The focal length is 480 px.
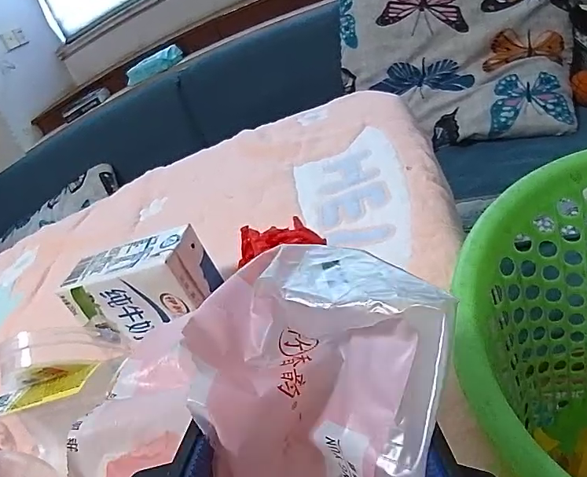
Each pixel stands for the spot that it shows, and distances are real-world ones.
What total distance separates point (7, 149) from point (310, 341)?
191.6cm

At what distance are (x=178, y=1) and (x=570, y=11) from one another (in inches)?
59.51

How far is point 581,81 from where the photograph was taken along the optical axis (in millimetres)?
965

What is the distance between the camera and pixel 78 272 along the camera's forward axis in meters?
0.319

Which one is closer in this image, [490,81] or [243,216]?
[243,216]

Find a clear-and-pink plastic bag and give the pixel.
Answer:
[309,426]

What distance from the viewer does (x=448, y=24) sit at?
1039 mm

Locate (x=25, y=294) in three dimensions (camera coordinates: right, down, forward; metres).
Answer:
(-0.326, 0.058, 0.521)

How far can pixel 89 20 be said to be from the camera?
1.986m

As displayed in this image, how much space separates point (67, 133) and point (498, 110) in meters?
1.277

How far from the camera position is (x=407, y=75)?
1089 mm

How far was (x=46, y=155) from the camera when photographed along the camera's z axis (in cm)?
148.0

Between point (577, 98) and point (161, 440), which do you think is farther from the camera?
point (577, 98)

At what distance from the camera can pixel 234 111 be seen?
4.388 ft

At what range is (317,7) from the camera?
1211 mm

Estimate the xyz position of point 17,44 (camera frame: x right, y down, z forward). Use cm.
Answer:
(-116.7, -86.5, 170.7)

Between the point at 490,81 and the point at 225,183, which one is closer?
the point at 225,183

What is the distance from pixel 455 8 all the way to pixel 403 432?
1.167 metres
